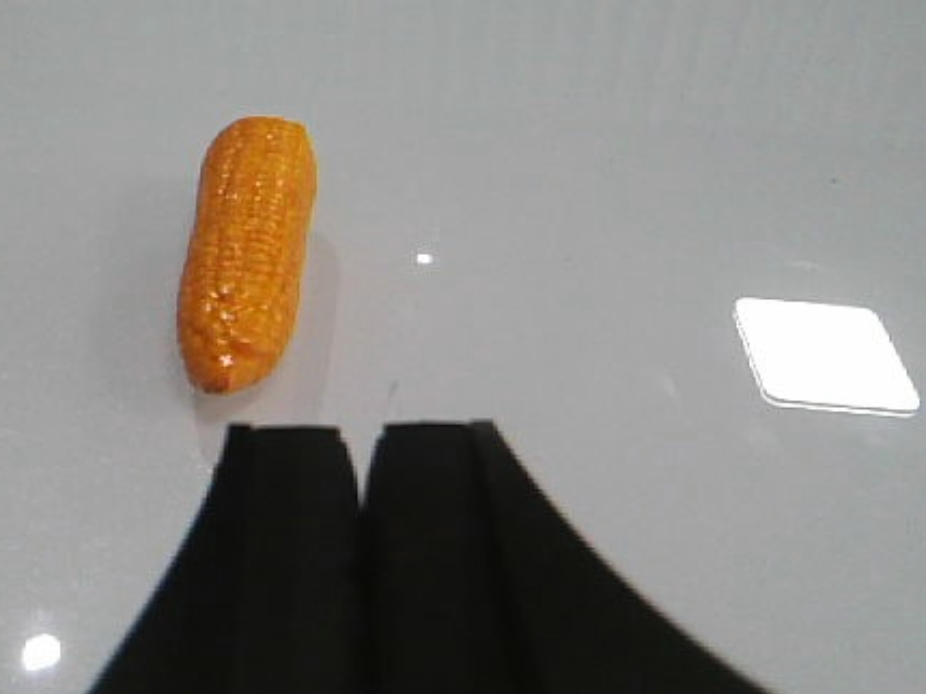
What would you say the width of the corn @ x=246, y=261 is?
The corn @ x=246, y=261 is approximately 3.8cm in width.
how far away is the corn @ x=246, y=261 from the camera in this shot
The range from the camera to the corn @ x=246, y=261 is 34.2cm.
